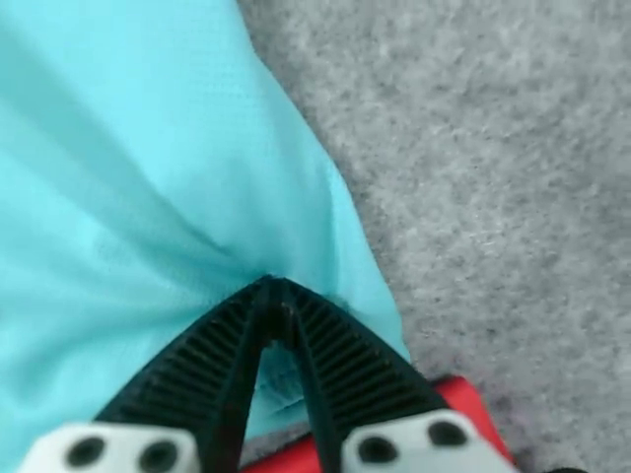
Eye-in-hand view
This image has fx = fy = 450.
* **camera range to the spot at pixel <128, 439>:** 7.5 cm
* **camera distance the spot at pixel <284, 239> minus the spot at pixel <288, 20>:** 2.4 cm
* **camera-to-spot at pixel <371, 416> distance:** 8.4 cm
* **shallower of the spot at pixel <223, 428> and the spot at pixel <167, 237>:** The spot at pixel <223, 428>
